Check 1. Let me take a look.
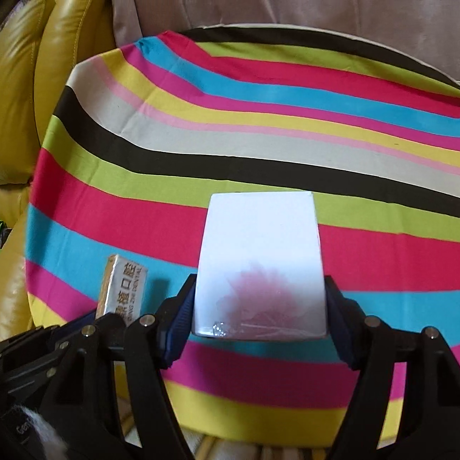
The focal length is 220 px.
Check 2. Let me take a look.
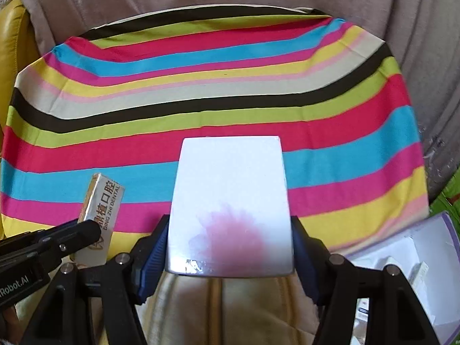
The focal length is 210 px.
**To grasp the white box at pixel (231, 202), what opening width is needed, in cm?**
6.1 cm

